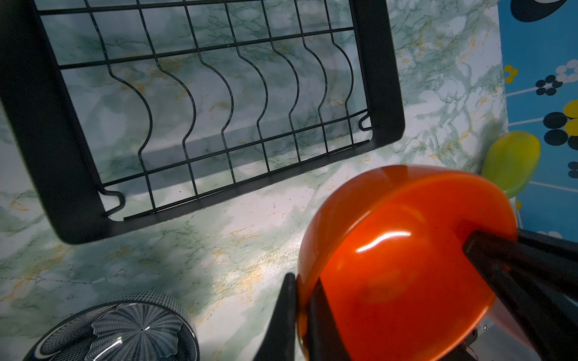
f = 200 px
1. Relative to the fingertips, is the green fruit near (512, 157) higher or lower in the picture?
Higher.
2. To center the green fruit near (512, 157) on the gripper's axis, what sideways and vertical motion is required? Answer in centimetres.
Right: 34.3 centimetres, then down: 4.1 centimetres.
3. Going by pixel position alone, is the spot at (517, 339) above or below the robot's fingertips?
Below.
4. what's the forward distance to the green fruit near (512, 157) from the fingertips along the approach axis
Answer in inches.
9.2 inches.
